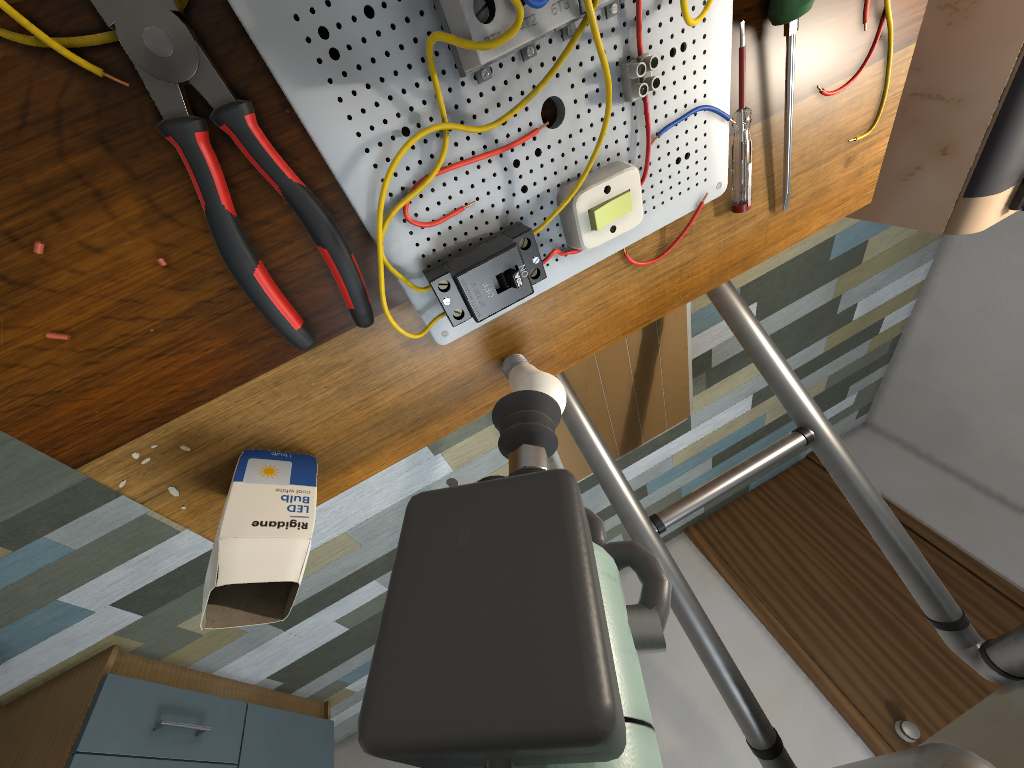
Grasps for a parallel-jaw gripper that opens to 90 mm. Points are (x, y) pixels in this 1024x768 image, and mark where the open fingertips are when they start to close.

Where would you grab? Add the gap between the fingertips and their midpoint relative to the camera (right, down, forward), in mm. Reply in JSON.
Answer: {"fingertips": [[450, 225], [516, 313]], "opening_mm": 87, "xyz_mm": [-19, -83, 283]}

